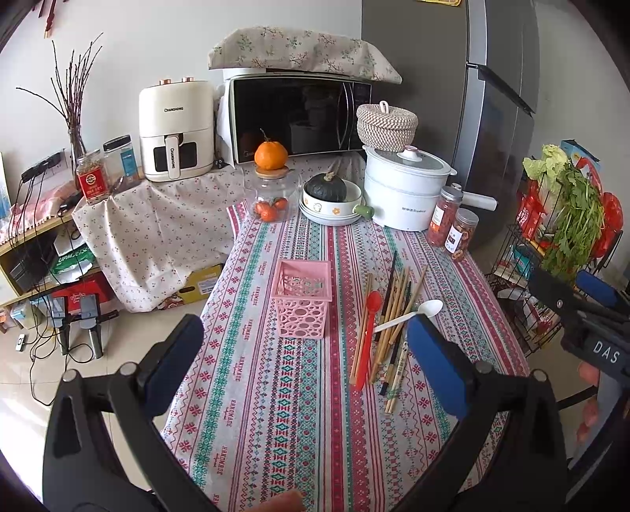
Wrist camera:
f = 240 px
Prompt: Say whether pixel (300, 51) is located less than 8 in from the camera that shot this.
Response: No

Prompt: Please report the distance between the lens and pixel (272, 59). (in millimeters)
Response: 458 mm

